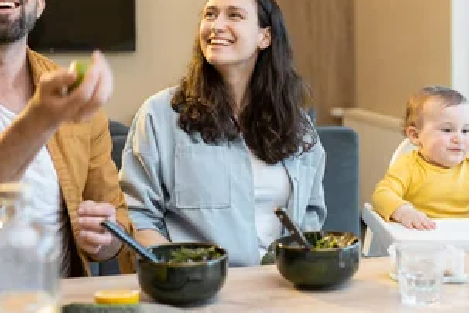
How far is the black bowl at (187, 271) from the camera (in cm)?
145.7
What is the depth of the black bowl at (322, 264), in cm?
155.8
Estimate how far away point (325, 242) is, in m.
1.644
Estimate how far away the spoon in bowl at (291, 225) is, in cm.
155.3
